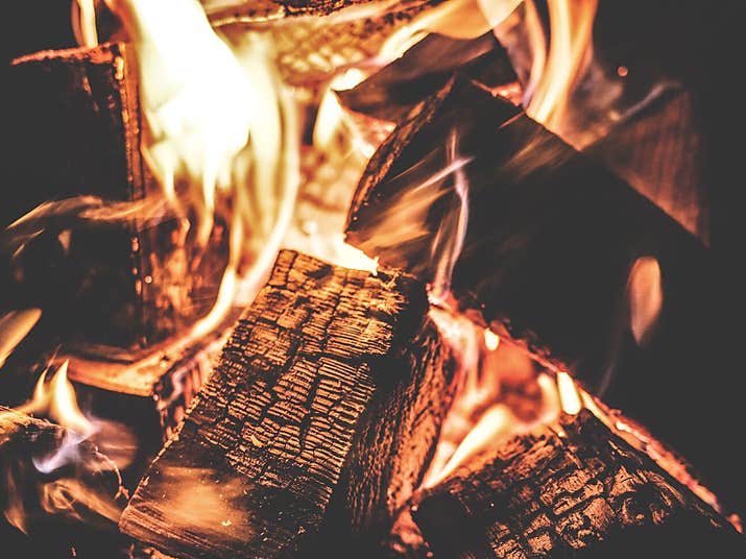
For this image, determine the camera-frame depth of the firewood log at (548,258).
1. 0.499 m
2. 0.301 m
2
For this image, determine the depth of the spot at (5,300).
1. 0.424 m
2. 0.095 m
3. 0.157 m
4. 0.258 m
1
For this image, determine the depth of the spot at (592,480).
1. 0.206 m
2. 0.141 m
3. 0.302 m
3
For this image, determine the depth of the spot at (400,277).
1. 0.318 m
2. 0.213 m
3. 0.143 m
1
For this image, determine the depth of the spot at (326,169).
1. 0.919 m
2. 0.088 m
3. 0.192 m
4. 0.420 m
4
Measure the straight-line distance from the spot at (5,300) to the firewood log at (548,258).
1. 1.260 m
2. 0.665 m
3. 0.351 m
3
